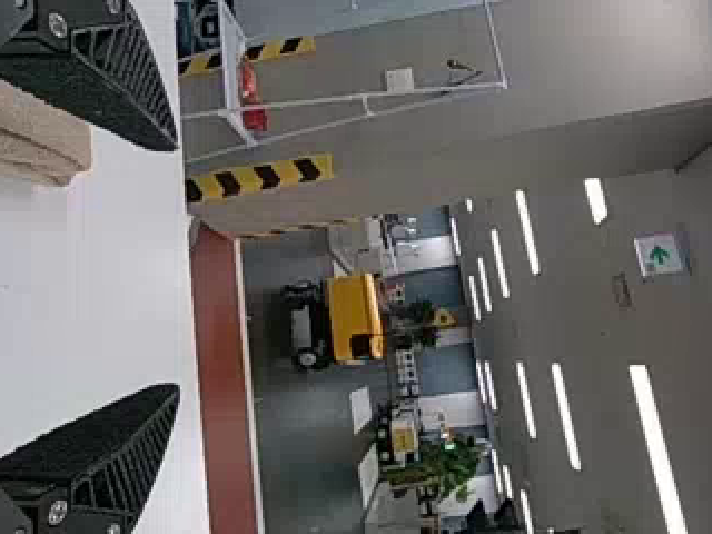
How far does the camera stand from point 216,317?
2773mm

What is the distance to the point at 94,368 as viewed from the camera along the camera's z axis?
1.395 feet

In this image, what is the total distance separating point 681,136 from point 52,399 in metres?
2.783

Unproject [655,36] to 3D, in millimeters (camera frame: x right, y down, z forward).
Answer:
(1319, -1016, 2075)

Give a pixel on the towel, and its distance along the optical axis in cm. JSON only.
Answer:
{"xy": [27, 134], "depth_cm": 33.9}

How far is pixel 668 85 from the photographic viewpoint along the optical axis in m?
2.023

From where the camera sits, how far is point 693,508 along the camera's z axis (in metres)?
3.214

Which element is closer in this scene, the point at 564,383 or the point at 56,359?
the point at 56,359

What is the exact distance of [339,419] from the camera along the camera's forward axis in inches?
221.54

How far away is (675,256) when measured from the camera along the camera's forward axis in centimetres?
278.6

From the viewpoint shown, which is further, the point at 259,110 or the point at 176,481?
the point at 259,110

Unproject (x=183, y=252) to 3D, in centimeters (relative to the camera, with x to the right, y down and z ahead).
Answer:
(-22.0, -1.8, 62.0)

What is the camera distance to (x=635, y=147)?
7.888 feet

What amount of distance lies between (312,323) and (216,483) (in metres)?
1.952

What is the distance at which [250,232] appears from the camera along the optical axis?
9.665 ft

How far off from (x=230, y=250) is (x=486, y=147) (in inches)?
68.68

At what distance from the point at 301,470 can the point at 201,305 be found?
1.969 m
